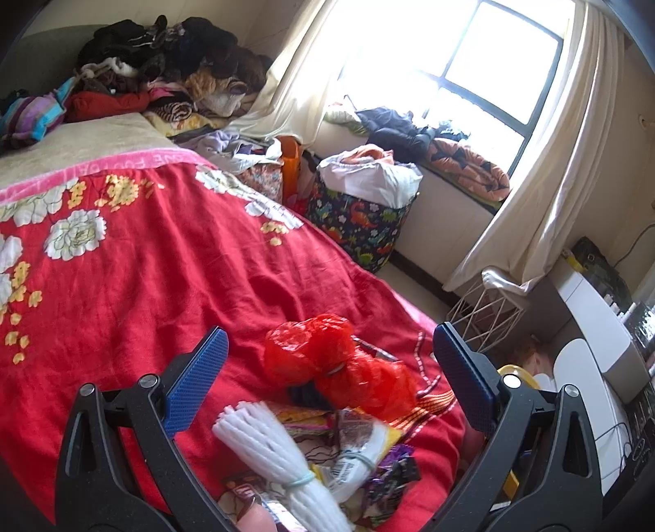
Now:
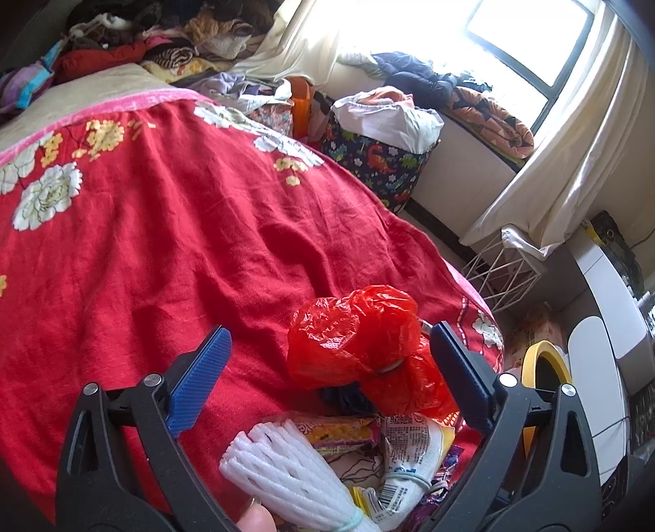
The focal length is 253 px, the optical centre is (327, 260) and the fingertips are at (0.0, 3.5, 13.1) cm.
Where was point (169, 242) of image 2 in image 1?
[183, 284]
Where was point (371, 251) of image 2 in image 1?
[335, 297]
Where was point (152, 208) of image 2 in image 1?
[168, 258]
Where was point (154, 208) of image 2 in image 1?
[169, 258]
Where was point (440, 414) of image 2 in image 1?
[387, 415]
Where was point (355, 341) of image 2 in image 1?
[307, 348]
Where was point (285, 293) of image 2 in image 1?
[265, 324]
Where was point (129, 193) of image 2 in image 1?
[148, 244]
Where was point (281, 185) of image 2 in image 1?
[265, 245]
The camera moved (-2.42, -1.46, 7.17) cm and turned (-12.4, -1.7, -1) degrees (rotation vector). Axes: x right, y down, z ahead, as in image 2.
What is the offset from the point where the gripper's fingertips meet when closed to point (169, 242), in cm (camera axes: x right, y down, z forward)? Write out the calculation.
Match in image 1: (183, 284)
Lens distortion: large, but it mostly cancels out here
Without the rotation = (183, 284) rotated by (12.4, 1.7, 1) degrees = (192, 227)
Parallax in x = 192 - 169 = 23 px
Pixels from centre = 192 - 327 = -135 px
Depth = (focal length * move right - pixels from centre * move ahead) / parallax = (253 * (-2.42) - (-135) * 7.17) / 23 = (-612.26 - (-967.95)) / 23 = 355.69 / 23 = 15.5 cm
Right of the camera: about -11.3 cm
Down from the camera: about -1.3 cm
Offset = (right, down, depth) - fingertips = (-11.3, -1.3, 15.5) - (0.0, 3.5, 13.1) = (-11.3, -4.8, 2.4) cm
If I closed now, would that point be between the fingertips? no
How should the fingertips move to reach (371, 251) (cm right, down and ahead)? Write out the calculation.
Match in image 1: (335, 297)
Lens distortion: small
Without the rotation = (335, 297) rotated by (12.4, 1.7, 1) degrees = (342, 242)
Parallax in x = 342 - 371 = -29 px
Pixels from centre = 342 - 327 = 15 px
Depth = (focal length * move right - pixels from centre * move ahead) / parallax = (253 * (-2.42) - 15 * 7.17) / (-29) = (-612.26 - 107.55) / (-29) = -719.81 / (-29) = 24.8 cm
Right of the camera = (x - centre x) * depth / focal length = (371 - 327) * 24.8 / 253 = 4.3 cm
Down from the camera = (y - centre y) * depth / focal length = (251 - 260) * 24.8 / 253 = -0.9 cm
Offset = (right, down, depth) - fingertips = (4.3, -0.9, 24.8) - (0.0, 3.5, 13.1) = (4.3, -4.4, 11.7) cm
If I closed now, would that point be between the fingertips? no
